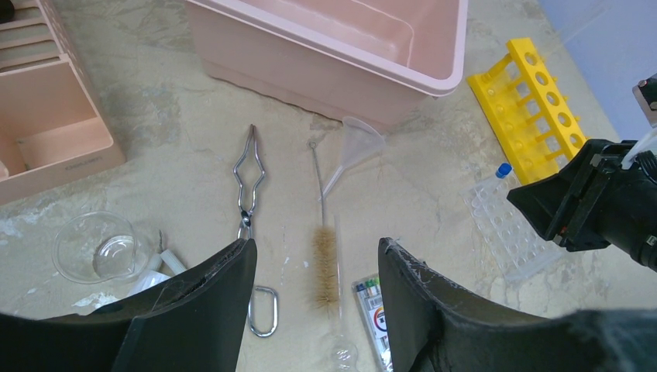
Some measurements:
fingertip plane to the pink organizer at (58, 146):
17.7cm
jaw tips to the pink tub at (345, 57) forward along the gripper's pointing direction:
20.6cm
the translucent funnel at (363, 141) left/right of gripper:
right
